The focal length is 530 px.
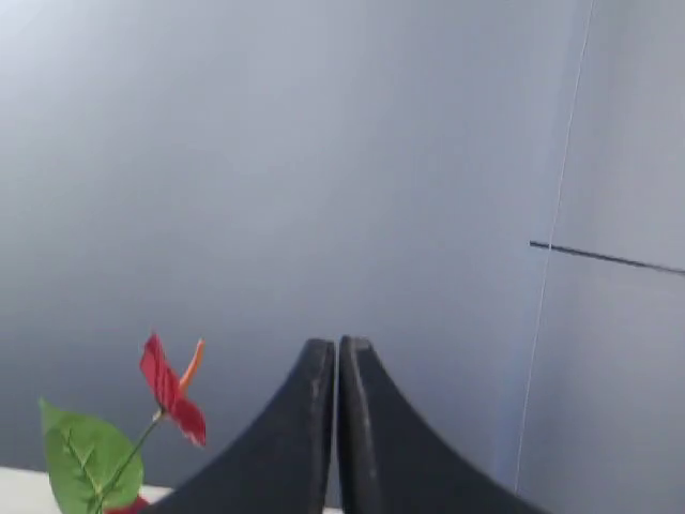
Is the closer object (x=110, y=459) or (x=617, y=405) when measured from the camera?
(x=110, y=459)

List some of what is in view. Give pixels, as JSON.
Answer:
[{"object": "flower", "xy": [169, 391]}]

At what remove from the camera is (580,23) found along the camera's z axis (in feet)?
3.252

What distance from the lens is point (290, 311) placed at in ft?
3.049

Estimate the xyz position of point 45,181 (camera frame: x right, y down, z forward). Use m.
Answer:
(-0.486, -0.091, 0.875)

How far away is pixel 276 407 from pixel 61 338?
3.016 feet

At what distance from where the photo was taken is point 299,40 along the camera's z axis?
3.024ft

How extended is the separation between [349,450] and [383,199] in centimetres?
86.9

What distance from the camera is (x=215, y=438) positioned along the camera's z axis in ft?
2.981

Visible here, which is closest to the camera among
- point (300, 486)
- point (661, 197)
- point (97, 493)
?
point (300, 486)

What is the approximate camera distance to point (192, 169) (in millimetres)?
908

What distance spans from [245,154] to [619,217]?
2.176 ft

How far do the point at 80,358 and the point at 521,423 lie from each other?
2.605ft

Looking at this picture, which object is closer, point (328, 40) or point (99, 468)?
point (99, 468)

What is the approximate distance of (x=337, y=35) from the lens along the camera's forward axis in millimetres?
931

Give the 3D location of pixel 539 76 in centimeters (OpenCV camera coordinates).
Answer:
(36.9, -29.8, 98.8)

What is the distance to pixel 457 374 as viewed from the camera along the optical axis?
0.973 metres

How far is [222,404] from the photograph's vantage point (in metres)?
0.911
